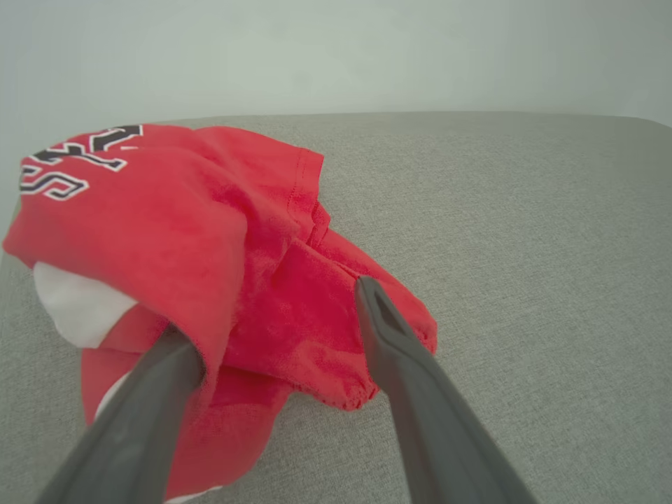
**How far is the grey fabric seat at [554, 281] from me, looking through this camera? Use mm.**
262

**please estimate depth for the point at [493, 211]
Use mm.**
300

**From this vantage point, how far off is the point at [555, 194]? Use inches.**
13.3

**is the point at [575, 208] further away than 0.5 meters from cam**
no

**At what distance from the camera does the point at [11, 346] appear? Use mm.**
156

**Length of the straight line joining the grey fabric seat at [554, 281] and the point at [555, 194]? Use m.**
0.115

